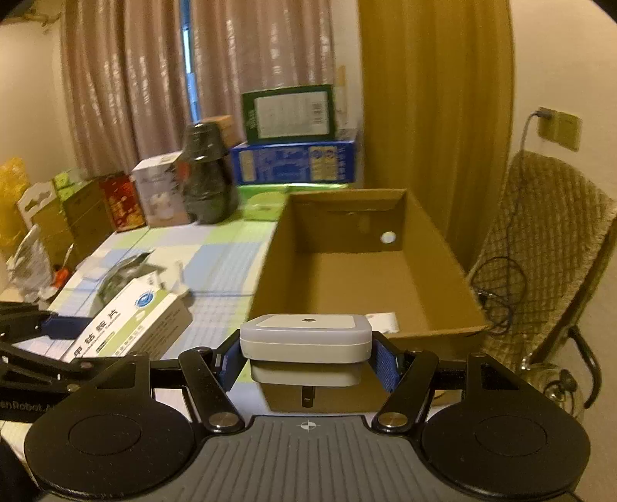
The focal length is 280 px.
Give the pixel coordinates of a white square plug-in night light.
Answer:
(306, 336)

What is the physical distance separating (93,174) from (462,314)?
2.110m

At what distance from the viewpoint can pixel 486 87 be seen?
1.981 feet

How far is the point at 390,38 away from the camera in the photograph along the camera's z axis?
1.842 ft

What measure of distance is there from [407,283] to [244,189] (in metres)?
0.418

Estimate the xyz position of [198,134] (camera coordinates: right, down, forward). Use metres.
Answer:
(-0.238, -0.294, 0.561)

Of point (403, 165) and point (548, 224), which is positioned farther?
point (403, 165)

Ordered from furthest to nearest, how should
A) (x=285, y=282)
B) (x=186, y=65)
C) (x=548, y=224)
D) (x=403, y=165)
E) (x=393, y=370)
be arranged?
(x=186, y=65), (x=403, y=165), (x=548, y=224), (x=285, y=282), (x=393, y=370)

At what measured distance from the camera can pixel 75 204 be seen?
3.244 feet

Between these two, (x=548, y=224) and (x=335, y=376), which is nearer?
(x=335, y=376)

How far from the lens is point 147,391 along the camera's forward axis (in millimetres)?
62

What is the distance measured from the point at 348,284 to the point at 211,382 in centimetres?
40.9

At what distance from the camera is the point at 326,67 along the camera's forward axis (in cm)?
118.7

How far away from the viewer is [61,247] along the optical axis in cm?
97.1

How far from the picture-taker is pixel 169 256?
584 millimetres

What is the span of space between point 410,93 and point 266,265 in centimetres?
66.2

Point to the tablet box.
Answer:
(127, 320)

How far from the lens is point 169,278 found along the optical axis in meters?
0.514

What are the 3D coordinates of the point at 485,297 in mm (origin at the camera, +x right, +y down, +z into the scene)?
(546, 93, 748)
